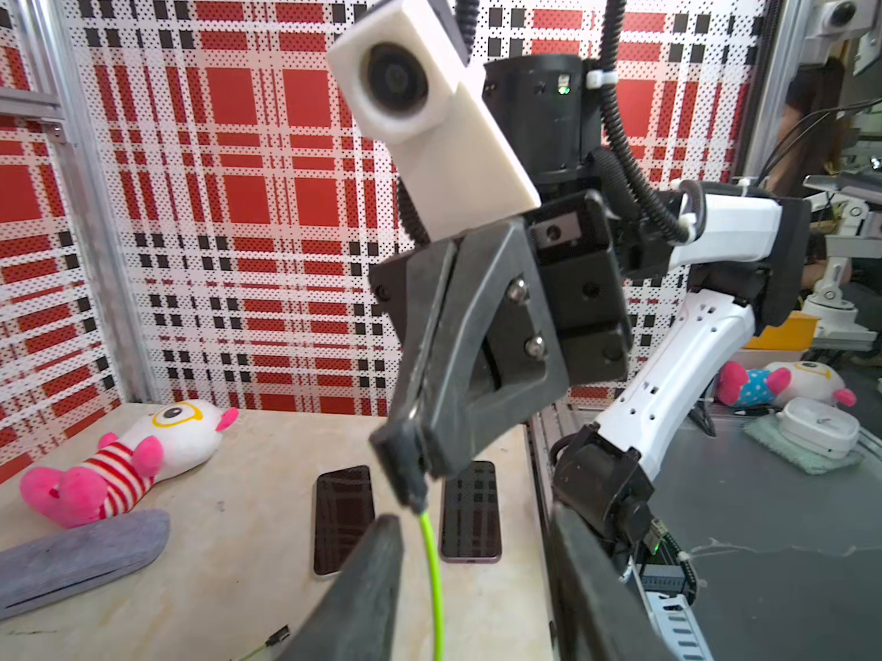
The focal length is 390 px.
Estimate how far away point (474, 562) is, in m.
0.43
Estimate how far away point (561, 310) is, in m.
0.15
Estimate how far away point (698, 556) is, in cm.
44.7
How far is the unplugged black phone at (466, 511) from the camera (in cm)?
50.1
